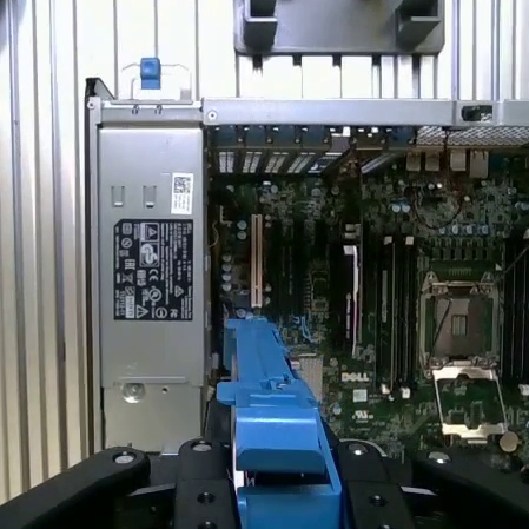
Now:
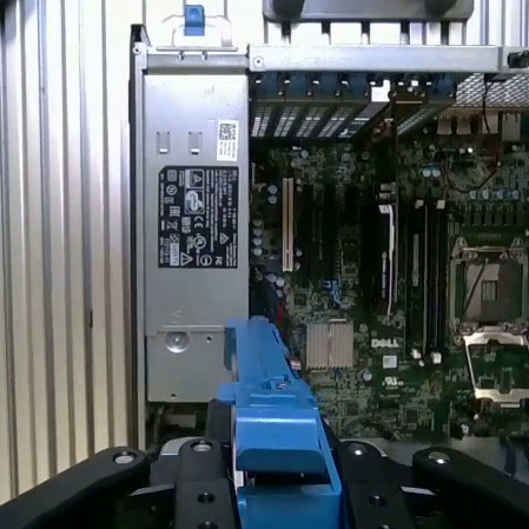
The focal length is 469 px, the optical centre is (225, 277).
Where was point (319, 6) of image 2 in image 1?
[291, 40]
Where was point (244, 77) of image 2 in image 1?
[198, 130]
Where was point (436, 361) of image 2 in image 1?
[405, 395]
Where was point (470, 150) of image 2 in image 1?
[440, 185]
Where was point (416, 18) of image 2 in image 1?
[387, 51]
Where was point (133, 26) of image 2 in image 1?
[88, 80]
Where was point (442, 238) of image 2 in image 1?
[411, 274]
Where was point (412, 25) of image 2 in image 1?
[384, 58]
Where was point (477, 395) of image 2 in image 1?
[445, 431]
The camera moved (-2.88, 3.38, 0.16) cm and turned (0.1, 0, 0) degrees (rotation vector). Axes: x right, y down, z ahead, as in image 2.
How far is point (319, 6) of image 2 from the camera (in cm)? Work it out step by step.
Match in image 1: (291, 40)
Lens distortion: small
Without the rotation = (291, 40) rotated by (-0.1, 0, 0) degrees = (291, 41)
Disparity in y = 41 - 6 = 35 px
Pixels from centre = 41 - 277 = -236 px
Depth = (focal length * move down - pixels from centre * move ahead) / disparity = (469 * 3.38 - (-236) * 0.16) / 35 = (1585.22 - (-37.76)) / 35 = 1622.98 / 35 = 46.4 cm
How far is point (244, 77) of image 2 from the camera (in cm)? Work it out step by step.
Match in image 1: (198, 130)
Lens distortion: small
Without the rotation = (198, 130) rotated by (-0.1, 0, 0) degrees = (198, 131)
Disparity in y = 131 - 77 = 54 px
Pixels from centre = 131 - 277 = -146 px
Depth = (focal length * move down - pixels from centre * move ahead) / disparity = (469 * 3.38 - (-146) * 0.16) / 54 = (1585.22 - (-23.36)) / 54 = 1608.58 / 54 = 29.8 cm
